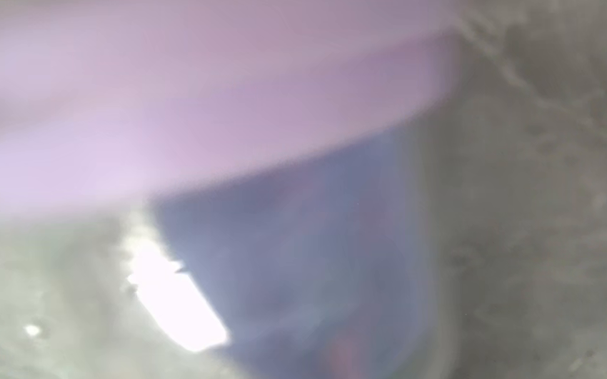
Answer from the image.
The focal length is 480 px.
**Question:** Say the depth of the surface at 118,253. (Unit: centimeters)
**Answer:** 8.1 cm

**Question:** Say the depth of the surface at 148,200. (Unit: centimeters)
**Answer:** 7.7 cm

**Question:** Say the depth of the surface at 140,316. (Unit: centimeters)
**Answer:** 8.3 cm

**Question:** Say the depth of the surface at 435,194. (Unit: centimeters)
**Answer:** 7.1 cm

